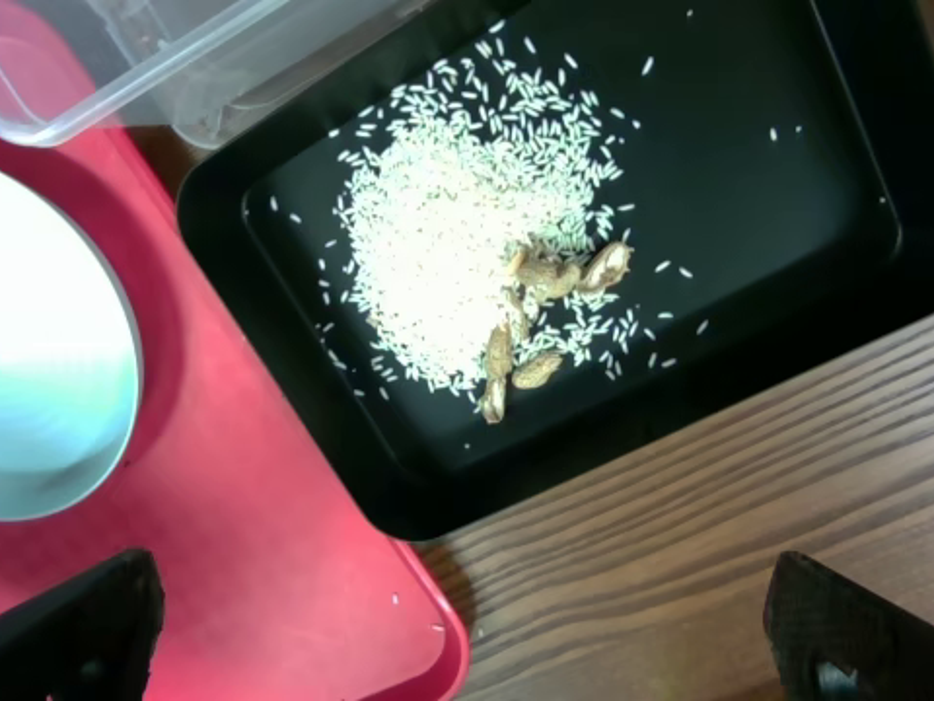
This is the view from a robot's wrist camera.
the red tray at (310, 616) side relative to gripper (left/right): left
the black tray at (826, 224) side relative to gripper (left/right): right
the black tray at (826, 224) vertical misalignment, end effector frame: 0.9 cm up
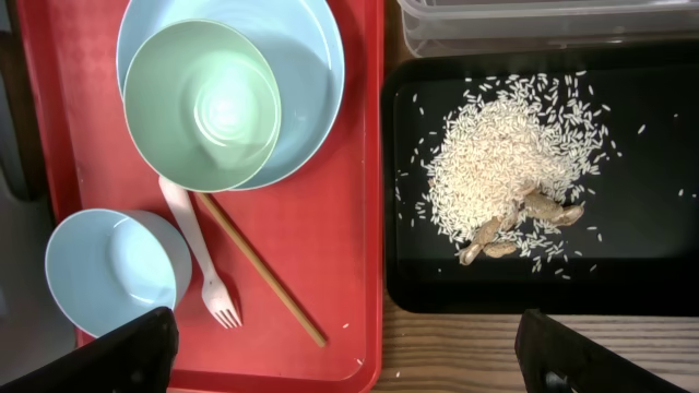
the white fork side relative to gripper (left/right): left
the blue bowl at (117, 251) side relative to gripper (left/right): left
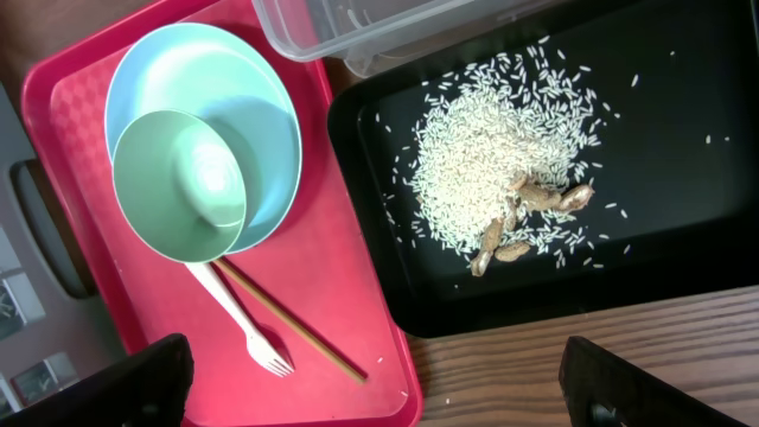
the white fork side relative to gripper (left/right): left
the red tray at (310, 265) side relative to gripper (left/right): left
